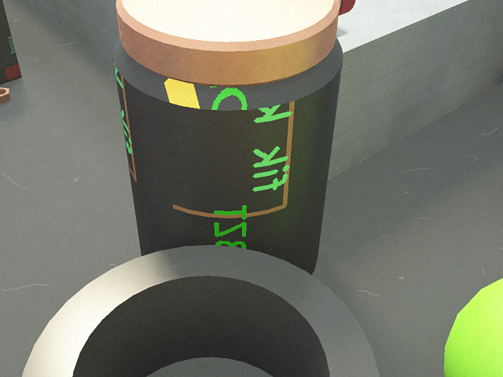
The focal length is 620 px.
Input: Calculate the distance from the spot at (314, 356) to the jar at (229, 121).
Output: 8.1 cm.
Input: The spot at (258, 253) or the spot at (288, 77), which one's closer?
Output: The spot at (288, 77).
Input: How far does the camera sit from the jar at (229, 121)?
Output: 18.8 cm.
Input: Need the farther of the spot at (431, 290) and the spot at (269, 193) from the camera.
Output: The spot at (431, 290).
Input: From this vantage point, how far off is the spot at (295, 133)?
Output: 20.0 cm.
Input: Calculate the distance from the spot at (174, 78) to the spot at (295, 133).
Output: 4.3 cm.
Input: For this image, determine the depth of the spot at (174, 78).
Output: 18.8 cm.
